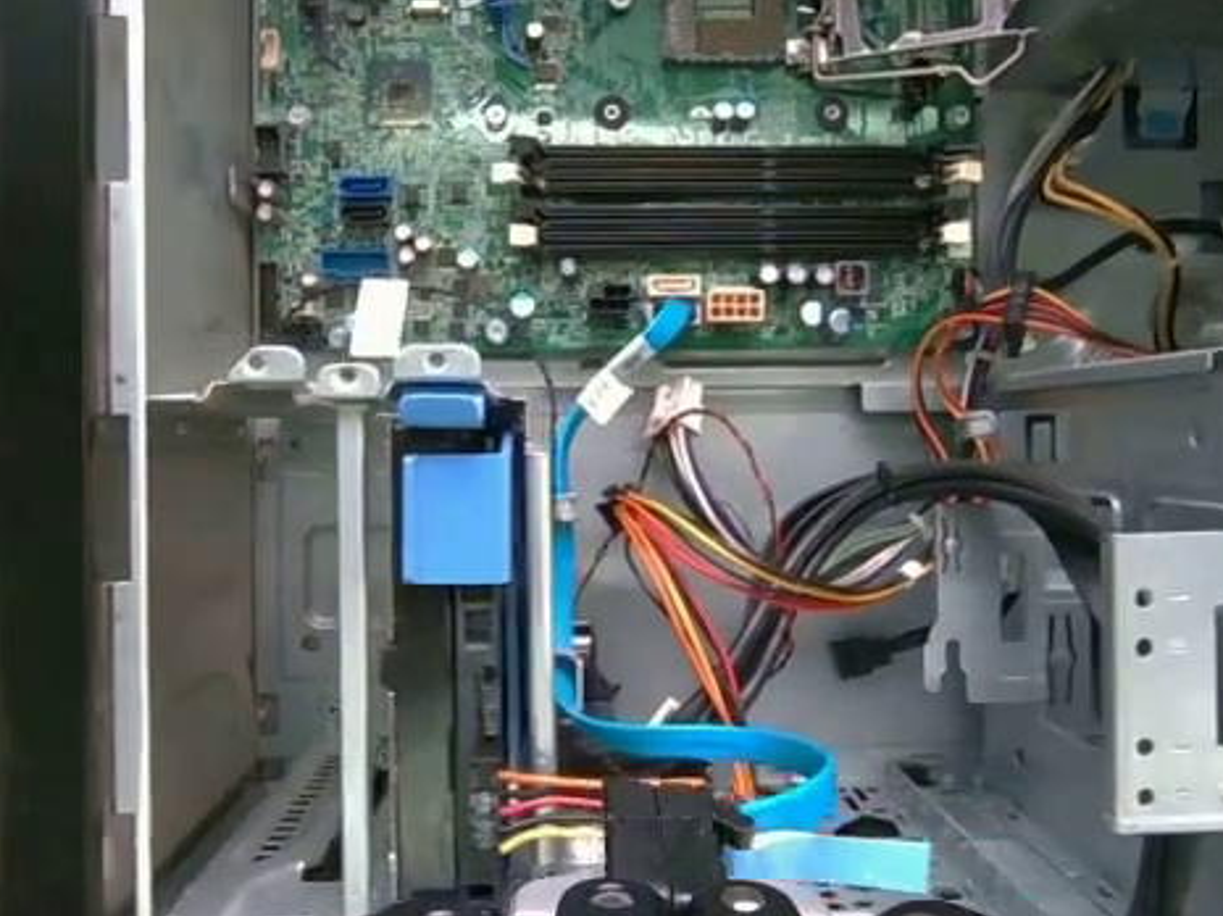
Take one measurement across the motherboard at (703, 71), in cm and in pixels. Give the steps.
Real span ≈ 24.4 cm
Edge pixels: (256, 71), (984, 71)
Span in the image = 984 − 256 = 728 px
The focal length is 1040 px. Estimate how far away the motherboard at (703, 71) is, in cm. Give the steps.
Distance = focal length × real span ÷ span in the image = 1040 × 24.4 ÷ 728 = 34.9 cm
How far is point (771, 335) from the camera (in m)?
0.355
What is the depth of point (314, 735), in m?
0.363
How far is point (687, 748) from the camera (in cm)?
25.2
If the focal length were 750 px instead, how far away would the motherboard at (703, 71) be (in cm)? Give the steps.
Distance = focal length × real span ÷ span in the image = 750 × 24.4 ÷ 728 = 25.1 cm
